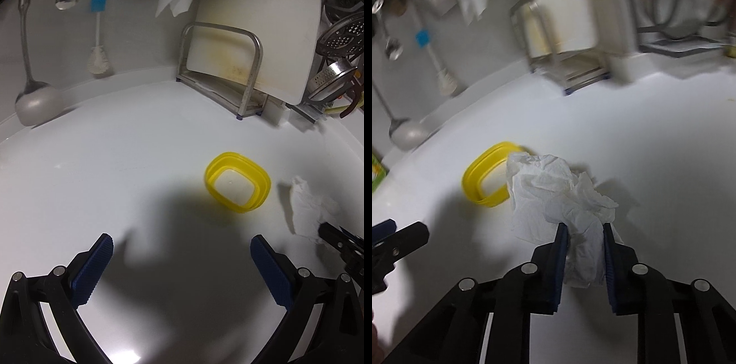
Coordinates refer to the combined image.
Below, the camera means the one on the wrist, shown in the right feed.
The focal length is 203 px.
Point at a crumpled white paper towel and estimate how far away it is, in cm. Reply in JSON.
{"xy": [556, 197], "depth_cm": 12.7}
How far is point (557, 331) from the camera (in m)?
0.102
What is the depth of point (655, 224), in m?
0.133
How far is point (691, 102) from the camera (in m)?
0.210
